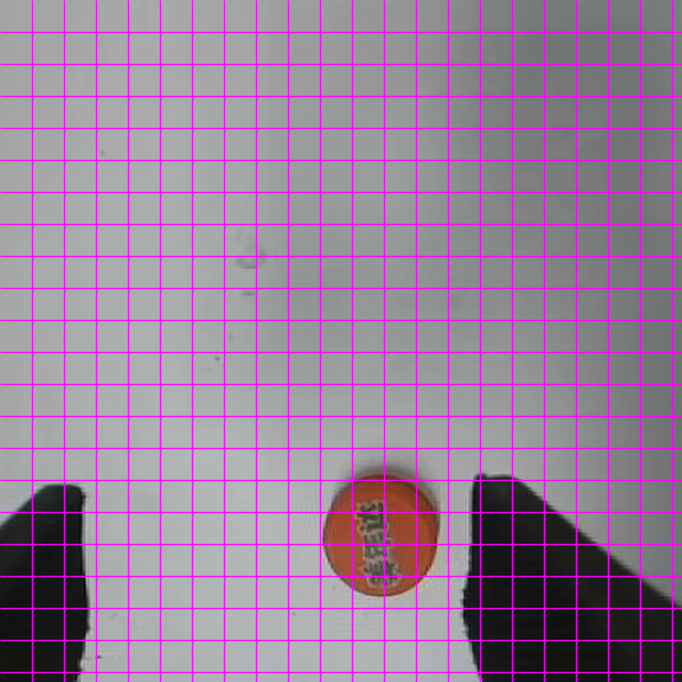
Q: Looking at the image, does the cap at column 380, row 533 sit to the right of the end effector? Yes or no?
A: yes
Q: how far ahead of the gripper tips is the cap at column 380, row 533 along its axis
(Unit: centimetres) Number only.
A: 6.8
